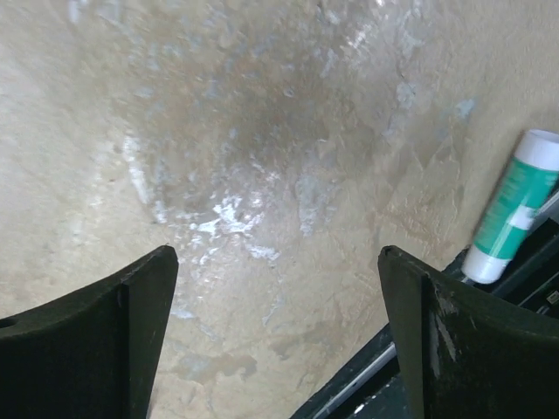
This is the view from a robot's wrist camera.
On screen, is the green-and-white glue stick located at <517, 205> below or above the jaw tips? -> Above.
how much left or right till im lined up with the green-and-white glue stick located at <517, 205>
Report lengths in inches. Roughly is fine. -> 4 to the right
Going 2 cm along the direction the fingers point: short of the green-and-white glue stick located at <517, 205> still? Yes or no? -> Yes.
